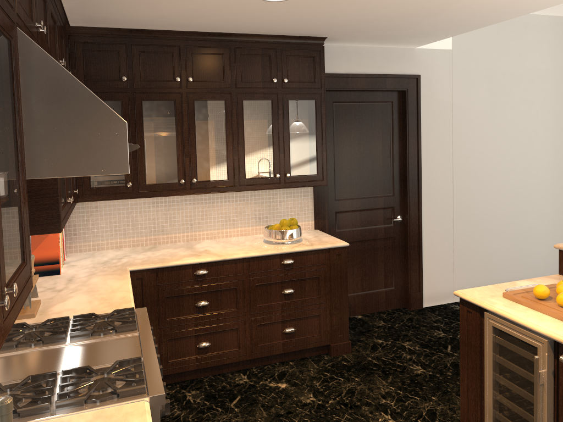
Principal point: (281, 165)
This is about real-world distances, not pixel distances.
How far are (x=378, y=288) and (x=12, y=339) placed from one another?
348 centimetres

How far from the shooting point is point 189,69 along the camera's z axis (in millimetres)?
3718

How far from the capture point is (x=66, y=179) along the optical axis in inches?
109

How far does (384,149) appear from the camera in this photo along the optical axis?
4.77 m

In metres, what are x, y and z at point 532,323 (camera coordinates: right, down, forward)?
(1.13, 0.71, 2.18)

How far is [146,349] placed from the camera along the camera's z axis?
6.57 feet

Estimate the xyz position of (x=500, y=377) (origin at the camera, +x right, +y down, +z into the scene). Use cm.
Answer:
(107, 104, 237)

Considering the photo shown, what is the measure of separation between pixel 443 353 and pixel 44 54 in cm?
366

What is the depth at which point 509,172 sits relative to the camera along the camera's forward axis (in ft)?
17.0

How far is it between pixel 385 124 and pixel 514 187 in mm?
1688

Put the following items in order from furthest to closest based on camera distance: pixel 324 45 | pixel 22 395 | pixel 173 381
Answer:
pixel 324 45 > pixel 173 381 > pixel 22 395

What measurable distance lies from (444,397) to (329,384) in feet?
2.56

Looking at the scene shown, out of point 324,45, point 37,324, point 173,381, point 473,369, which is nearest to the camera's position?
point 37,324

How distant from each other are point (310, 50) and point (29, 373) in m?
3.06

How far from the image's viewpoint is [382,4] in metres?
3.07

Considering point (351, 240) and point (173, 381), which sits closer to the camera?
point (173, 381)

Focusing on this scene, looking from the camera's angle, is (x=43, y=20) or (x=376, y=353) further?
(x=376, y=353)

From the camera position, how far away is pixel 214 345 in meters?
3.58

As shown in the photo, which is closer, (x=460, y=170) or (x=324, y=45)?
(x=324, y=45)

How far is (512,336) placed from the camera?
90.1 inches

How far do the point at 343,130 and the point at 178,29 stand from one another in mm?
1817

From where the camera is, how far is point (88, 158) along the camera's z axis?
1.52 metres

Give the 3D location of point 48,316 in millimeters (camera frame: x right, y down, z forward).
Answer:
(-1172, 759, 2437)
